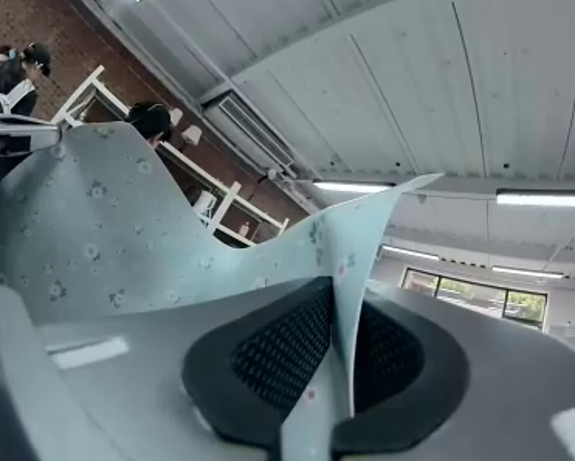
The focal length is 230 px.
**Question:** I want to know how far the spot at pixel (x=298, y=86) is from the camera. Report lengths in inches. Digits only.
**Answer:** 78.6

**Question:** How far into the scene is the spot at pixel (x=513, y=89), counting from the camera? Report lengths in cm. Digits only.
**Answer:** 89.2

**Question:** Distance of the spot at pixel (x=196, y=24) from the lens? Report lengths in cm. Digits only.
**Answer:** 177.7

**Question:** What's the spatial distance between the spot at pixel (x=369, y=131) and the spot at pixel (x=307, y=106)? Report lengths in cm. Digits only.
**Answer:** 71.7

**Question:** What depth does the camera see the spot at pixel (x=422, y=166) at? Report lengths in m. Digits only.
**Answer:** 2.213

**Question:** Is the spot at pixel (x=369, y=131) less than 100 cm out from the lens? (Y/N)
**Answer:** N

